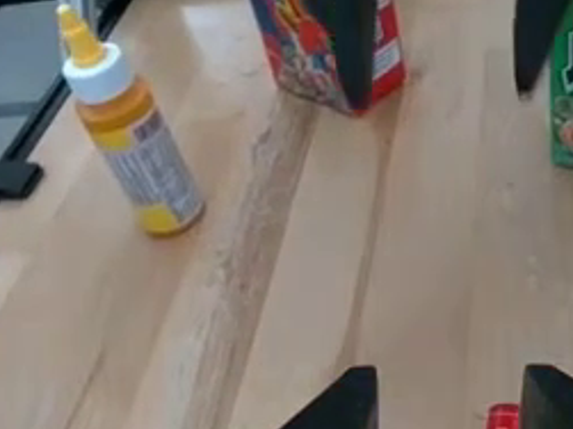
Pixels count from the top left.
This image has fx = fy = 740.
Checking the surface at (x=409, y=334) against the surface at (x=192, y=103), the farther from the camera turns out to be the surface at (x=192, y=103).
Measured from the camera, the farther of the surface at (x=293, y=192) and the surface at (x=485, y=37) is the surface at (x=485, y=37).
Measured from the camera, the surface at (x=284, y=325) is 32.7 cm away.
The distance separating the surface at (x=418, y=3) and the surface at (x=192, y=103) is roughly 16.5 cm.
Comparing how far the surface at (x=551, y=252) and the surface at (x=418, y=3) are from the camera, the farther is the surface at (x=418, y=3).
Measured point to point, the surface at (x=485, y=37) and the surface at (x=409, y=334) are 22.6 cm apart.
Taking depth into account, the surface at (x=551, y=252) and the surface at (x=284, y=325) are 12.3 cm apart.
